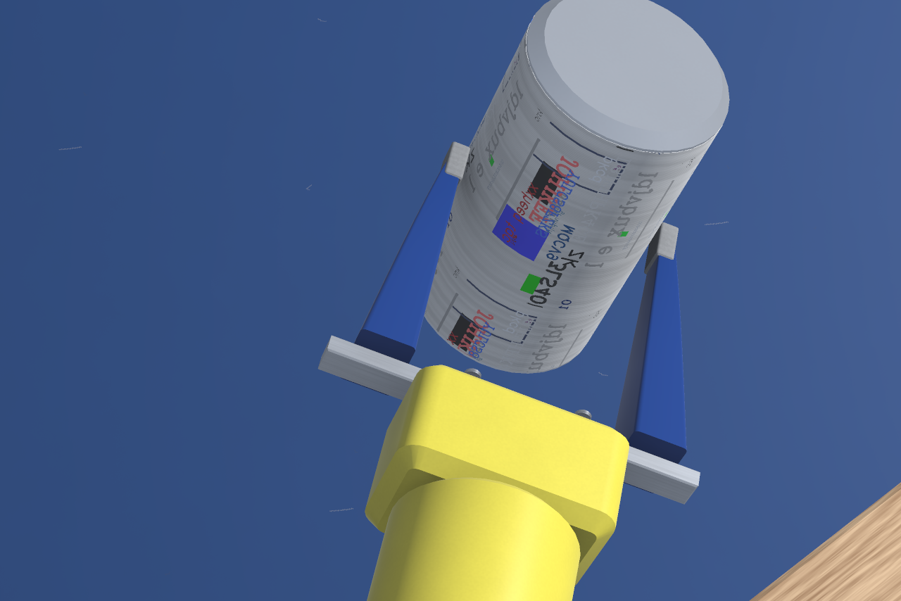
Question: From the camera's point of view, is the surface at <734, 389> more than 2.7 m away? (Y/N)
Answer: N

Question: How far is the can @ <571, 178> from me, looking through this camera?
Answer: 0.634 m

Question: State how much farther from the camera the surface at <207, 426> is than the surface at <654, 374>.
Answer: 0.941 m

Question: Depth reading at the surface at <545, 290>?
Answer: 0.671 m

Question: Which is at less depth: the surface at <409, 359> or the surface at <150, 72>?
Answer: The surface at <409, 359>

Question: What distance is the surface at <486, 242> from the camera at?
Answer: 0.668 m

